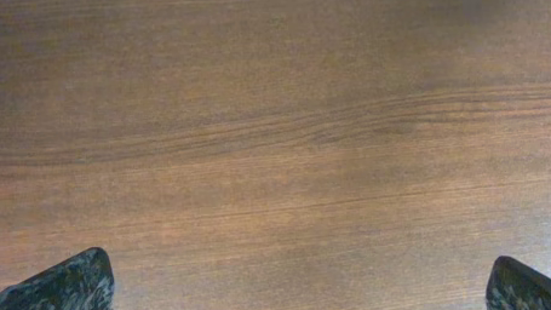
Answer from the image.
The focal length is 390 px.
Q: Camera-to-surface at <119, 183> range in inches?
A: 16.0 inches
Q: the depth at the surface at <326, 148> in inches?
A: 15.9 inches
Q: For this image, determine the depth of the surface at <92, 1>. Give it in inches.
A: 17.5 inches
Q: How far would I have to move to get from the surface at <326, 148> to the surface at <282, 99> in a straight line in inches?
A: 2.7 inches
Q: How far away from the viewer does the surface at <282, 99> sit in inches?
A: 16.3 inches
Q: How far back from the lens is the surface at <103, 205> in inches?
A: 15.9 inches
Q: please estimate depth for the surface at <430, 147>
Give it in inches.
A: 15.7 inches
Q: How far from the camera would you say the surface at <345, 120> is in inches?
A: 16.0 inches
